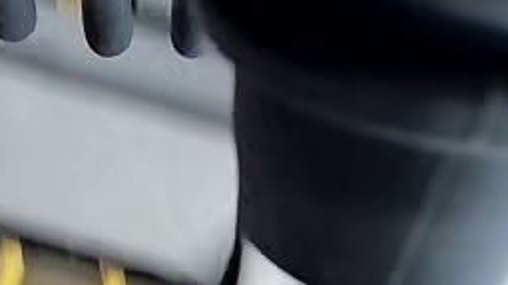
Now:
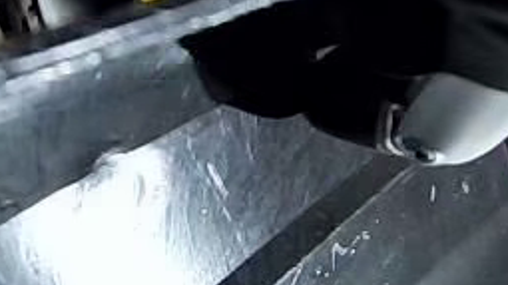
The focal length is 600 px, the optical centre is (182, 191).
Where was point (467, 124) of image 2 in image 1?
moved
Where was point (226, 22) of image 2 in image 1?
moved
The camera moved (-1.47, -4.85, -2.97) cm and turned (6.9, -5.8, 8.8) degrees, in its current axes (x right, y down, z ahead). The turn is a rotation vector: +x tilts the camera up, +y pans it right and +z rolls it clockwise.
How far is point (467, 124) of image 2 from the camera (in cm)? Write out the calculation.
Match in image 1: it moved, so can't triangulate
Depth ≈ 10.6 cm
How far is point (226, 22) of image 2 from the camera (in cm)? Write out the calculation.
Match in image 1: it moved, so can't triangulate
Depth ≈ 8.2 cm
